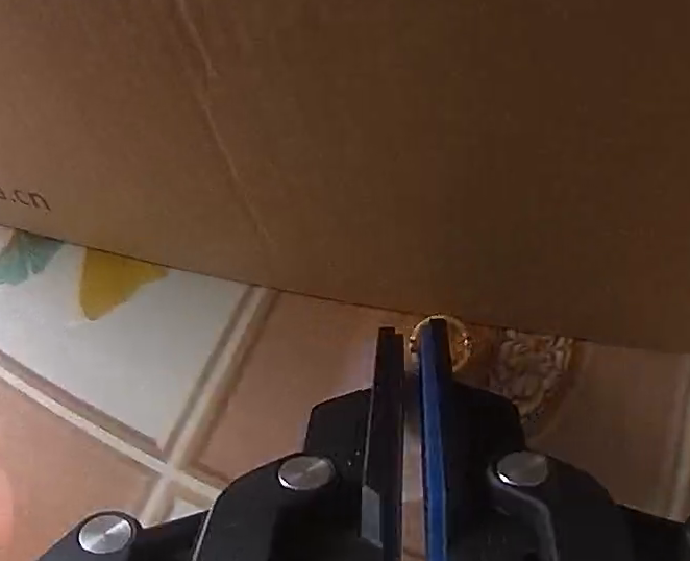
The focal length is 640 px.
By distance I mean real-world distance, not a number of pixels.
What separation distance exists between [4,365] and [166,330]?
0.051 metres

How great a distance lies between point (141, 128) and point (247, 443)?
69 millimetres

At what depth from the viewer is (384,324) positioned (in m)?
0.143

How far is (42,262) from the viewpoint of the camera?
17.5cm

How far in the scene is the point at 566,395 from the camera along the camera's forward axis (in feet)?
0.414

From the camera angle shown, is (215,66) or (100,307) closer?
(215,66)

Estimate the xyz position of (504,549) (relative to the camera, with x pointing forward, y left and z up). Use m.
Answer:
(0.077, -0.020, -0.035)

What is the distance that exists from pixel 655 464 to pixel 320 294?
82mm

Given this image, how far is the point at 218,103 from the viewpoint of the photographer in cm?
9.5

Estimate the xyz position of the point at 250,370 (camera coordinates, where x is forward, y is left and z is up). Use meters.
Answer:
(0.146, 0.022, -0.021)

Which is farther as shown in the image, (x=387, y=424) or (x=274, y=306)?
(x=274, y=306)

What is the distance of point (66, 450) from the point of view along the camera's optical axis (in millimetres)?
144

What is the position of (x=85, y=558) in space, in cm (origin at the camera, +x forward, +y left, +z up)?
(7.0, 3.2, -3.5)

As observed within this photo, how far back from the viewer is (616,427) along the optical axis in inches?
4.79

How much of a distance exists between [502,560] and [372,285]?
0.070 meters

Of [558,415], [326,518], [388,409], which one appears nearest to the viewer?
[326,518]

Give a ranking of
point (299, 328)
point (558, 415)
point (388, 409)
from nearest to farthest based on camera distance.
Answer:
point (388, 409) < point (558, 415) < point (299, 328)

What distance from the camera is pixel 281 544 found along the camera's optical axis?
74mm

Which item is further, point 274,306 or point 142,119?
point 274,306

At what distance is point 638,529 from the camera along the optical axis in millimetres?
74

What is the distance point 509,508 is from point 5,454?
5.01 inches

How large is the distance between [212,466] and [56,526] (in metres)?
0.043

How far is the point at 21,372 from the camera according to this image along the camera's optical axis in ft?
0.517
